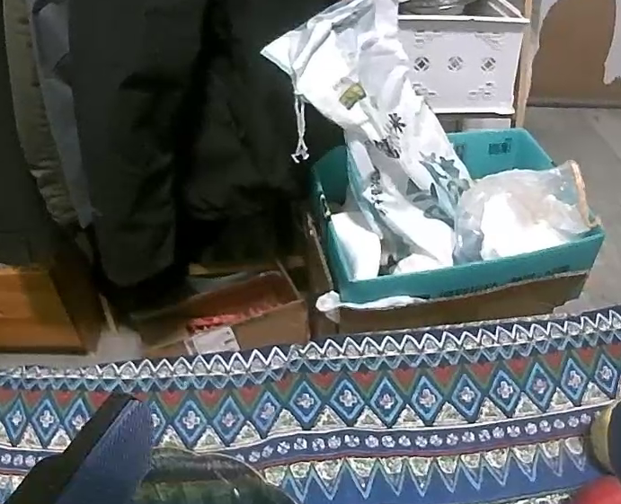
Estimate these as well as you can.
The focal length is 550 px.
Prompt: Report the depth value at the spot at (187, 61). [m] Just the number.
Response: 0.567

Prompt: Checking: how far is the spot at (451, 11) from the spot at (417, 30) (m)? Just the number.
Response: 0.146

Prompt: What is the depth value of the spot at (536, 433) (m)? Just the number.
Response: 0.434

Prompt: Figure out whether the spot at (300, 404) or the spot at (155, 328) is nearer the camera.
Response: spot at (300, 404)

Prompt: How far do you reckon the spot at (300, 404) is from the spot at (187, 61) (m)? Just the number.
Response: 0.375

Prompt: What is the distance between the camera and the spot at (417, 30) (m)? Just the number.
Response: 0.744

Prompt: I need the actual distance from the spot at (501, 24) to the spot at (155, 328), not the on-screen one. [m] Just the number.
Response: 0.742

